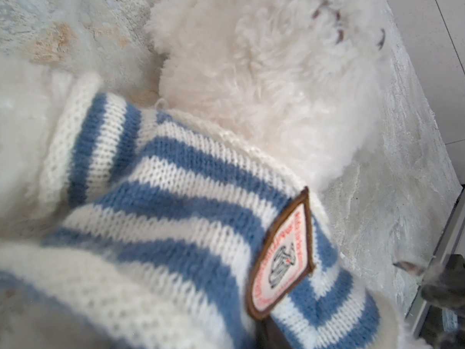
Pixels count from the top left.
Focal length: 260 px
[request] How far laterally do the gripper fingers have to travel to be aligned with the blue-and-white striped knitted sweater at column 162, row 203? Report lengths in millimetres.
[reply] Something like 10 millimeters left.
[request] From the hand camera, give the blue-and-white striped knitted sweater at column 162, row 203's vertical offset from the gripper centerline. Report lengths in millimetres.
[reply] I'd say 46 millimeters up.
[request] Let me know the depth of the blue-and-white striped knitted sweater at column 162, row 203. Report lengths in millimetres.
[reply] I'd estimate 74 millimeters.
